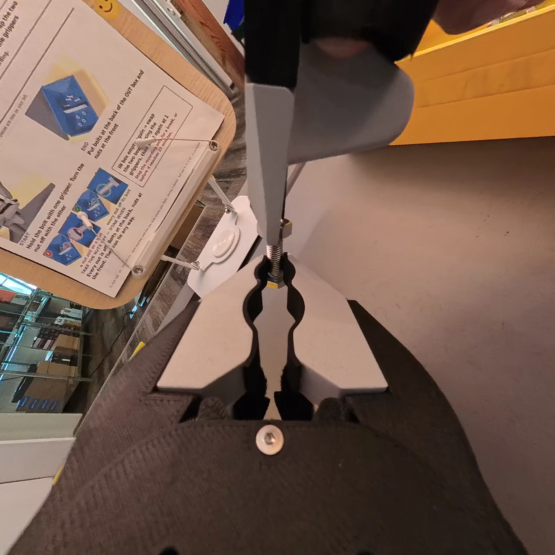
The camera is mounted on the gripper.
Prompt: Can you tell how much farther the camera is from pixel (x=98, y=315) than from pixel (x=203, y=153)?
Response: Around 378.2 cm.

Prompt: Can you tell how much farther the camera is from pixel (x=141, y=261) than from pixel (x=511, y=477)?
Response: Around 16.3 cm.

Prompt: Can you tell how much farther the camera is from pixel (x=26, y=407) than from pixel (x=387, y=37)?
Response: Around 246.5 cm.

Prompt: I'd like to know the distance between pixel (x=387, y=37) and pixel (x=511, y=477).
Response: Around 22.3 cm.

